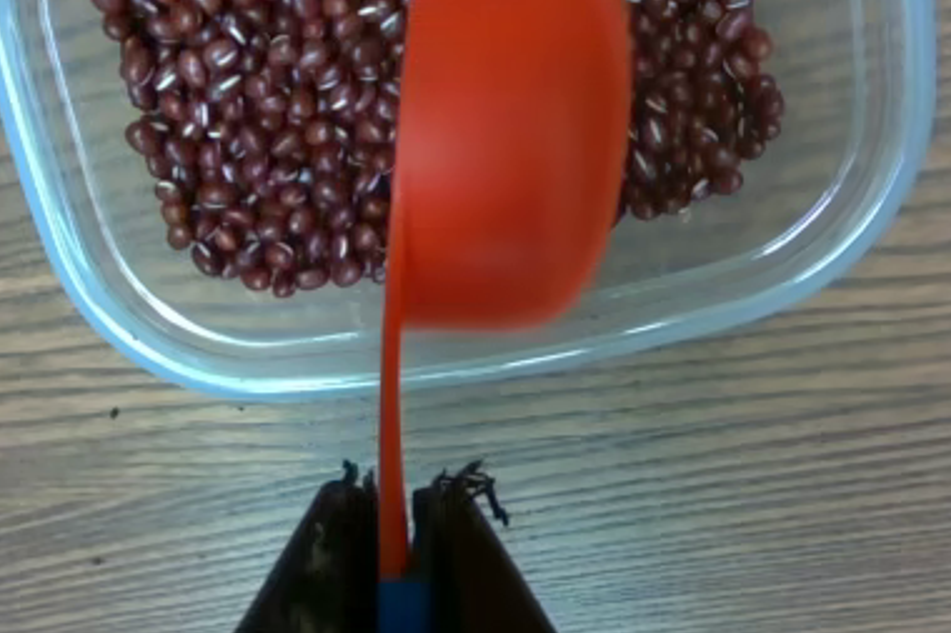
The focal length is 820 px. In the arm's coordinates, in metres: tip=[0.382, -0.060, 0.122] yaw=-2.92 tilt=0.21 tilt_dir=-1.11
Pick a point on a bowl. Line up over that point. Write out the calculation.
Bowl: pixel (689, 298)
Going straight down, the gripper lands at: (429, 355)
Gap right in the image ≈ 0.046 m
Gap up in the image ≈ 0.010 m
Image right, in the arm's axes = (cos(yaw), sin(yaw)) = (cos(-2.92), sin(-2.92)) = (-0.976, -0.220)
Image up, in the arm's axes = (-sin(yaw), cos(yaw)) = (0.220, -0.976)
Move = gap right · image right + gap up · image up = 0.046 · (-0.976, -0.220) + 0.010 · (0.220, -0.976) = (-0.043, -0.020) m
New position = tip + move = (0.382, -0.060) + (-0.043, -0.020) = (0.339, -0.080) m
Distance to move = √((-0.043)² + (-0.020)²) = 0.047 m
Already lined up (within 0.02 m)? 0.047 ≥ 0.02, so no
